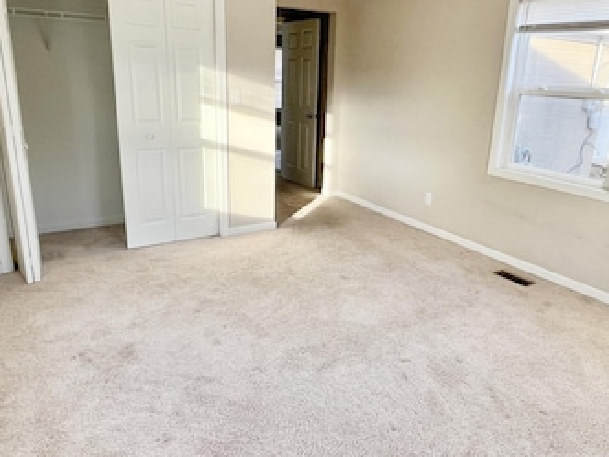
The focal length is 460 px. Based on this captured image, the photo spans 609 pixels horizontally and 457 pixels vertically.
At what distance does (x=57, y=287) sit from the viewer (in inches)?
124

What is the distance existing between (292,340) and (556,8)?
2883 millimetres

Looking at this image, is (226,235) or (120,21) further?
(226,235)

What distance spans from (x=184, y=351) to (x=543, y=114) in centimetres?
297

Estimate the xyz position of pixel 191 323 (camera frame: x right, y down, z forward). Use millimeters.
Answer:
(-644, 544, 2752)

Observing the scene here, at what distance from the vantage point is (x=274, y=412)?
2063 millimetres

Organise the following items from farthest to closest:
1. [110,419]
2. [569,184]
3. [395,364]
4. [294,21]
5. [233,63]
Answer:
[294,21] → [233,63] → [569,184] → [395,364] → [110,419]

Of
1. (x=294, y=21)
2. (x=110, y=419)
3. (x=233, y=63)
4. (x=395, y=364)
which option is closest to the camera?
(x=110, y=419)

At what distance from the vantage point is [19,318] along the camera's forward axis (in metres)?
2.77

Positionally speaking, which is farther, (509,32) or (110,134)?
(110,134)

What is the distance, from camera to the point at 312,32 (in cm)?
526

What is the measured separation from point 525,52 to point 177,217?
3079 mm

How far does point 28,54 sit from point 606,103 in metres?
4.34

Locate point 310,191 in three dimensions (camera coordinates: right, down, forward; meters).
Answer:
(0.11, -0.49, 5.87)

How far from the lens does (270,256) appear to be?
12.3 feet

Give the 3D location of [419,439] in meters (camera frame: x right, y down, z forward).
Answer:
(0.48, 0.86, 1.92)

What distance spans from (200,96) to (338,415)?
8.97 ft

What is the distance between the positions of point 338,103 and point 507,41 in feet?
7.33

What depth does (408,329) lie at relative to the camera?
2724 mm

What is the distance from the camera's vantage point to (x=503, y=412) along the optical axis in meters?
2.07

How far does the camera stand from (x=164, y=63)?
355cm

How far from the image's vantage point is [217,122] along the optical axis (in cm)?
387

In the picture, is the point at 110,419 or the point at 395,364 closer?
the point at 110,419
